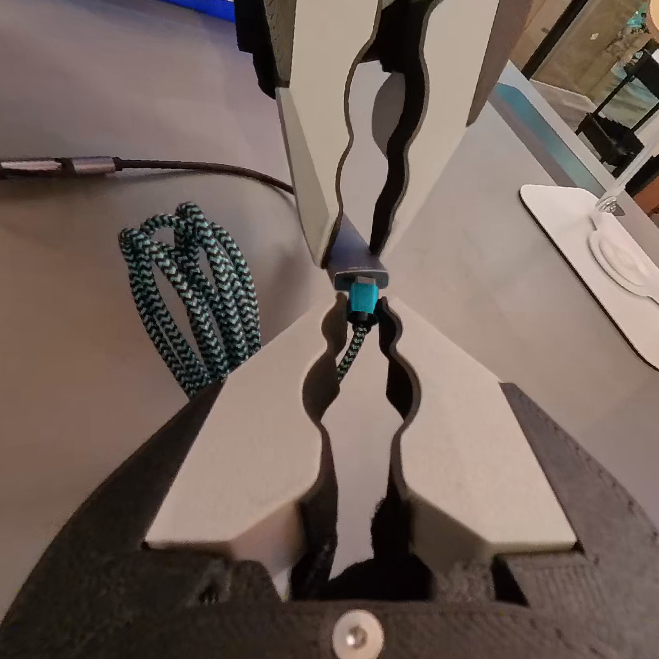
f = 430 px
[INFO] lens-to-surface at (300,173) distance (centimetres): 15.6
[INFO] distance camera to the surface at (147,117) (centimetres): 27.3
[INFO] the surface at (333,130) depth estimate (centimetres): 14.8
